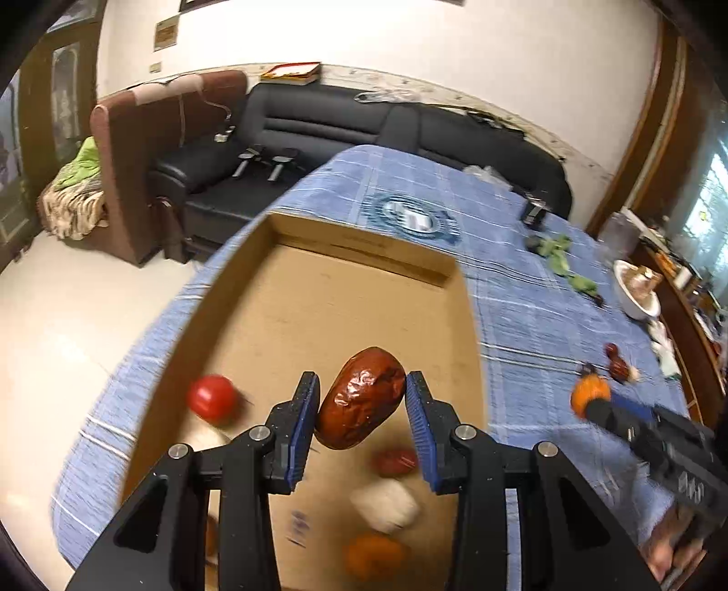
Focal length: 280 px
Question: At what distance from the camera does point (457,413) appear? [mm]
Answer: Around 191 mm

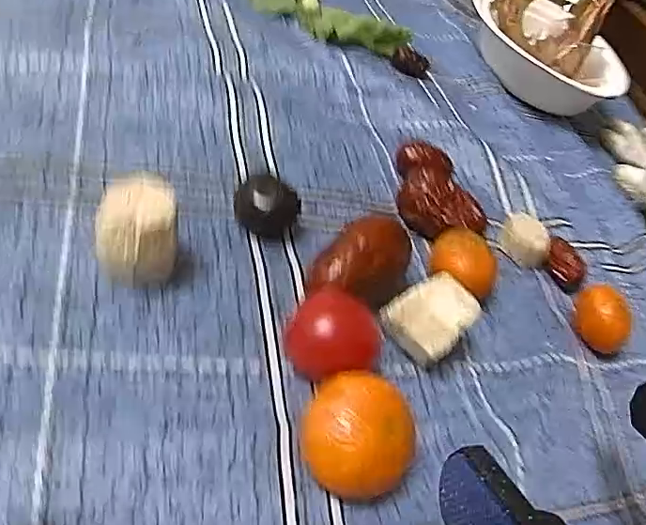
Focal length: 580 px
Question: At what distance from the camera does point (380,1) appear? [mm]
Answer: Around 476 mm

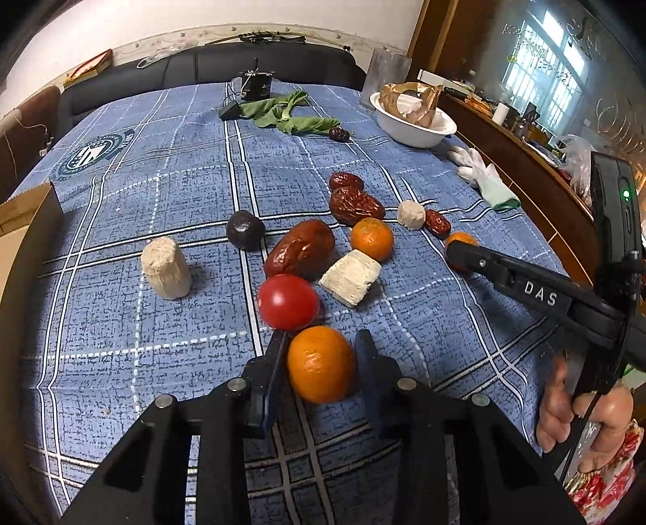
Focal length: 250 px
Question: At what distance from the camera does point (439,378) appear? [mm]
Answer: Around 126 mm

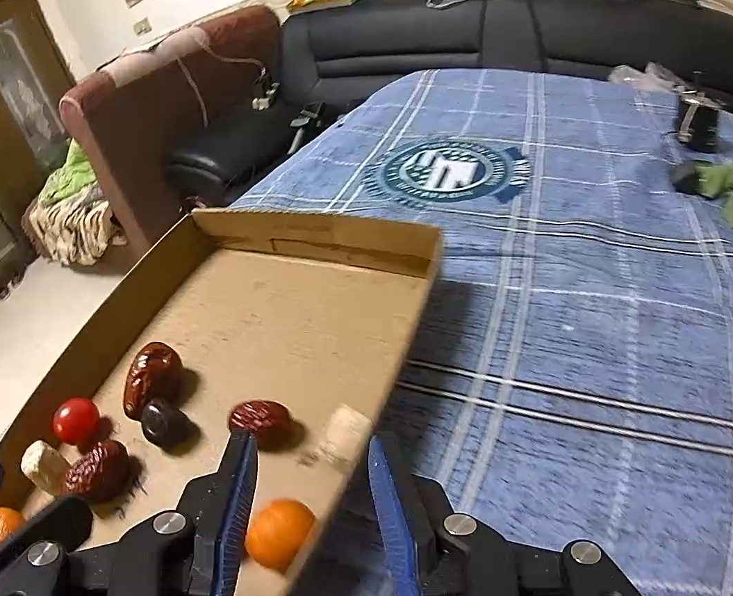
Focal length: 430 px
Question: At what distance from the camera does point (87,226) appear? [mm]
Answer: Around 1549 mm

